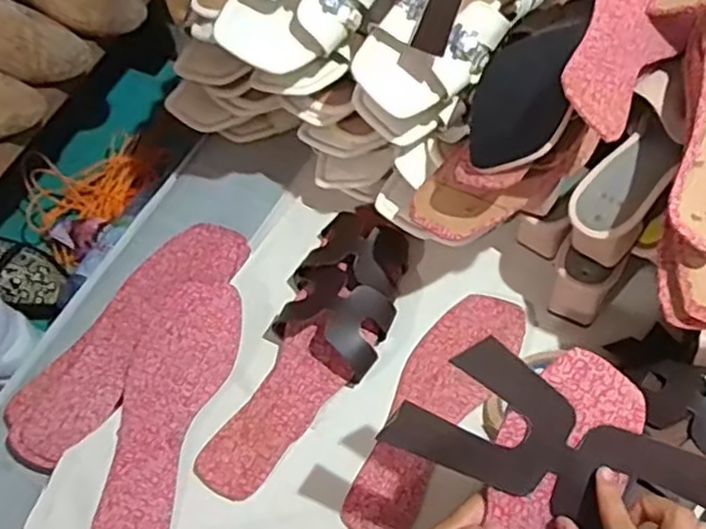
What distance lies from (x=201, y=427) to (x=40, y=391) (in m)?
0.145

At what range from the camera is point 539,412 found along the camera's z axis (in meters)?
0.417

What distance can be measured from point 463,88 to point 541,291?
20.0cm

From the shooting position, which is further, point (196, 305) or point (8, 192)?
point (8, 192)

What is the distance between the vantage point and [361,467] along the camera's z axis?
0.581 meters

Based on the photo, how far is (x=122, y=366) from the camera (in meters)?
0.631

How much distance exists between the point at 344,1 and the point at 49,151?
0.590 meters

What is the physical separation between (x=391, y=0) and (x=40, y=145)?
0.605 metres

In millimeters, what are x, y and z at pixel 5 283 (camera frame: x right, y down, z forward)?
(-397, 25, 851)

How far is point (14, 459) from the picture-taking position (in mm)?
618

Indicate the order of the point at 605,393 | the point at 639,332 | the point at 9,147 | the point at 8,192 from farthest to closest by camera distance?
the point at 8,192, the point at 9,147, the point at 639,332, the point at 605,393

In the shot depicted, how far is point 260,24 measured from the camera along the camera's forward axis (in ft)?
1.920

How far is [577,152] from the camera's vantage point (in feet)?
1.793

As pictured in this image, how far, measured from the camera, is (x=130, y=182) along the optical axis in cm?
92.7

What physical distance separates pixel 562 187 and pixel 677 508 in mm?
318

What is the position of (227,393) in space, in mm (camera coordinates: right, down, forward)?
(-111, 116, 627)

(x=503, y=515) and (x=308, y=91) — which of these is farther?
(x=308, y=91)

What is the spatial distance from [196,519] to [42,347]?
23.7cm

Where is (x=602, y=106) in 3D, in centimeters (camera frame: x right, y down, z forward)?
(16.8, -10.6, 46.8)

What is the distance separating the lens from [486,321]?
2.076 feet

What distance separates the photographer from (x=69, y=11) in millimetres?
795

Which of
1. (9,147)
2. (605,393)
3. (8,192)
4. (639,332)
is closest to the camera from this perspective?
(605,393)
